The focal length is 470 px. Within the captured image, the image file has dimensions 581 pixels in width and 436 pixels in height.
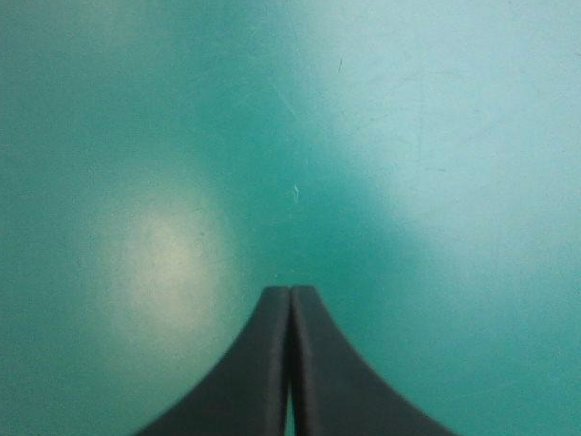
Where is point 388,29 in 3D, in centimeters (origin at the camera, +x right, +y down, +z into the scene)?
(4.9, -9.4, 23.2)

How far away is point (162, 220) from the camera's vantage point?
25.4 centimetres

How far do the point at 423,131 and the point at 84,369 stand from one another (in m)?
0.223

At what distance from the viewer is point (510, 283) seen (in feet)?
0.763

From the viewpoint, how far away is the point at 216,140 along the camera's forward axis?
0.811 ft

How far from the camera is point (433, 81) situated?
23.1cm

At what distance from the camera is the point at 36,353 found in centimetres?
26.9

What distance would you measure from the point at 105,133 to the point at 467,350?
219 mm

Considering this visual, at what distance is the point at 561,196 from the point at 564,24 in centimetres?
8.2

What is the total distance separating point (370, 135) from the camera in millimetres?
236

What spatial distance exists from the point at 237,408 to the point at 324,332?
2.8 centimetres

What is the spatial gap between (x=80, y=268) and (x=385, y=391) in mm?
229

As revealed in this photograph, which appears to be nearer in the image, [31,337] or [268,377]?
[268,377]

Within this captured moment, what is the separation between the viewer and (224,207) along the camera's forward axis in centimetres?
24.9

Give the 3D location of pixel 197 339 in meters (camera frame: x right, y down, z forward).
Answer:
(-0.050, 0.065, 0.256)

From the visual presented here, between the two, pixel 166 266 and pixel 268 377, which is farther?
pixel 166 266

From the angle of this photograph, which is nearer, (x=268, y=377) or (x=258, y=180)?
(x=268, y=377)

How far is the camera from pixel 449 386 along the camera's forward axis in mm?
240

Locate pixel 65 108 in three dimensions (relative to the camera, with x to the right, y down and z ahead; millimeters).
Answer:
(-124, -60, 257)

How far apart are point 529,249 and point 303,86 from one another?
5.39 inches

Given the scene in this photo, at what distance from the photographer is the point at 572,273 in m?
0.228
